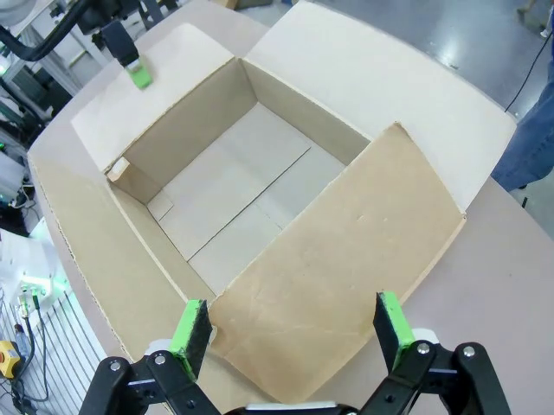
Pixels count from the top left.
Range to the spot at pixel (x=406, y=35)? Roughly 60.7 in
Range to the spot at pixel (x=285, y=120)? Roughly 18.0 in
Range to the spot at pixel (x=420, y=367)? Roughly 3.3 in
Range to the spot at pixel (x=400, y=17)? Roughly 62.8 in
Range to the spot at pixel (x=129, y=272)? Roughly 9.8 in
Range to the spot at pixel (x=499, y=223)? Roughly 13.8 in
